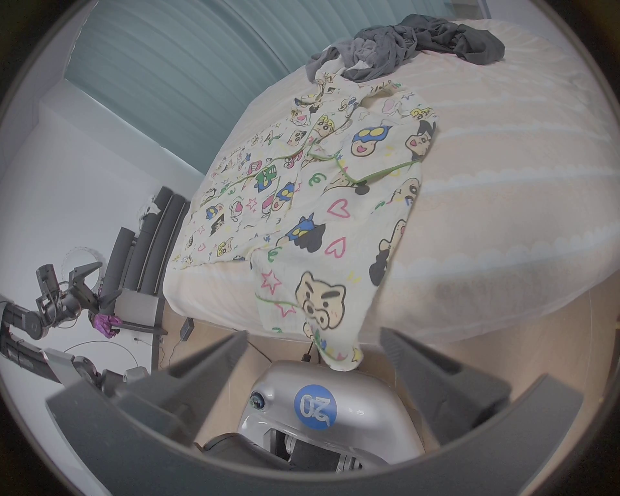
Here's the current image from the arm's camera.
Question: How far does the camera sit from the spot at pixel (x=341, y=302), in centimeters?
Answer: About 12.4 centimeters

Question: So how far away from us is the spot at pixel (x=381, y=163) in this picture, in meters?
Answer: About 0.152 meters

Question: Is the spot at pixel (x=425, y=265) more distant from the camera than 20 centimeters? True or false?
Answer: False

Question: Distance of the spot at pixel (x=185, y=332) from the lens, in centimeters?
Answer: About 102.0 centimeters

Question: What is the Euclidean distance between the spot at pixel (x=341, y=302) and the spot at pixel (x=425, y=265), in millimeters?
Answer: About 73 millimeters

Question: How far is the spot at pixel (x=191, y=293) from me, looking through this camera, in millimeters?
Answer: About 316 millimeters

